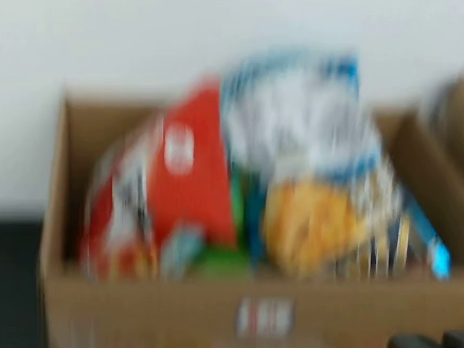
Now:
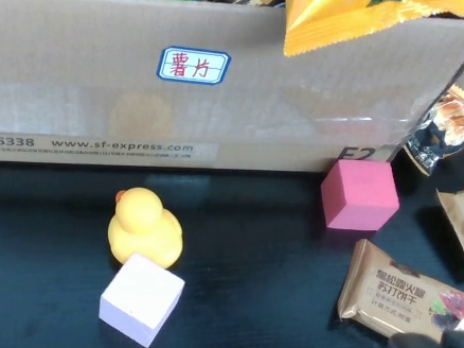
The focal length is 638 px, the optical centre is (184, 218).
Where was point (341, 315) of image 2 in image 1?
out of view
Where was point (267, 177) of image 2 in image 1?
out of view
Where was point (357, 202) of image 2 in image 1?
out of view
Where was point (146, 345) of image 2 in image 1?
out of view
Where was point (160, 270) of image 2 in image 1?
out of view
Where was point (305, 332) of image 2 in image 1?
out of view
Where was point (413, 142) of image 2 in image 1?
out of view
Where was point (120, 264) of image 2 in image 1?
out of view
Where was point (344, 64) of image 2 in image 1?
[392, 314]
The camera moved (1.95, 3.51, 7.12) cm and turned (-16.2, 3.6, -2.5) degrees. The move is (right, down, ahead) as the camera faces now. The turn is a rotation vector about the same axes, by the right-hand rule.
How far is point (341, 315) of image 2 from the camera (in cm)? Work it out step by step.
In image 1: out of view, so can't triangulate
Depth ≈ 42.2 cm
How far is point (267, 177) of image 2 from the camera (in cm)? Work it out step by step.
In image 1: out of view, so can't triangulate
Depth ≈ 47.9 cm
